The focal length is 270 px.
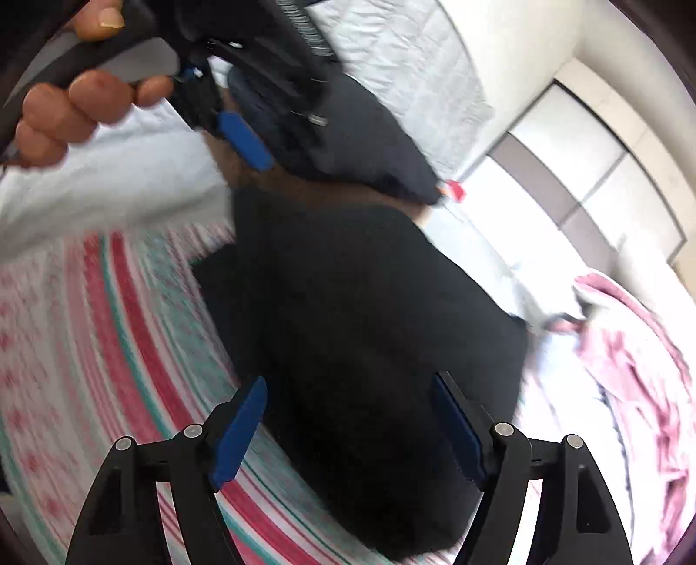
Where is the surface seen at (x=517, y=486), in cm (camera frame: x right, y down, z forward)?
(4.3, 4.8, 4.7)

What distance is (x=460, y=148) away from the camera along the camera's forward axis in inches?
51.01

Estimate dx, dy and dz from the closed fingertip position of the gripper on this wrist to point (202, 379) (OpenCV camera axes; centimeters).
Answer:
(-10.2, 1.6, 2.9)

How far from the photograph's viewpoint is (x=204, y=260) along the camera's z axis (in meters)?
0.214

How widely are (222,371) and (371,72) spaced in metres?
0.861

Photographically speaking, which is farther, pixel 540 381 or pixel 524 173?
pixel 524 173

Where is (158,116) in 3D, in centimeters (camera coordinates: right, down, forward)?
(-30.7, -29.8, 26.5)

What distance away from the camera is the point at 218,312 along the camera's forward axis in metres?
0.191

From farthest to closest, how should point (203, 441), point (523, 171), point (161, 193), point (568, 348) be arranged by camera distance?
point (523, 171)
point (568, 348)
point (161, 193)
point (203, 441)

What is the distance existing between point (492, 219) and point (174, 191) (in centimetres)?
235.6

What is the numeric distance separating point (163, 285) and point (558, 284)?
101.78 inches

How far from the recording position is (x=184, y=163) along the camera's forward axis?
0.266 metres

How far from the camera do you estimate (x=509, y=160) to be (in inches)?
68.77

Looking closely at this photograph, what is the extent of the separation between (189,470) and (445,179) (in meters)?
1.744

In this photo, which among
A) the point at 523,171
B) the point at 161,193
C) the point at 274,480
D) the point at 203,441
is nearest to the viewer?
the point at 203,441

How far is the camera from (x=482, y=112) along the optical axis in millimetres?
1151

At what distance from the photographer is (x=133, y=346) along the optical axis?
136 mm

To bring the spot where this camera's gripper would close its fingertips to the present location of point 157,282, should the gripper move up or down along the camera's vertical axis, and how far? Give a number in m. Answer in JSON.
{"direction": "up", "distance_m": 0.052}

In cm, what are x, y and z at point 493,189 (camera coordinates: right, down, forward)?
(122.9, -96.8, 191.1)

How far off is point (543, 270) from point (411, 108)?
1.867m

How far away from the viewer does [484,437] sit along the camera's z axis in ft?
0.230

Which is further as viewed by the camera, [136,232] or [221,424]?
[136,232]

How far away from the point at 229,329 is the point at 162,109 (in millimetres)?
419

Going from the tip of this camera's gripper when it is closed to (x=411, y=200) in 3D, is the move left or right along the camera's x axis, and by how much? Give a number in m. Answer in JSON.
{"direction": "right", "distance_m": 0.106}

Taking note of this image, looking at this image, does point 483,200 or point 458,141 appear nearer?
point 458,141

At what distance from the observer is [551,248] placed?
179.9 centimetres

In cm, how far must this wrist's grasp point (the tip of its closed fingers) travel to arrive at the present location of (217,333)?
11.6
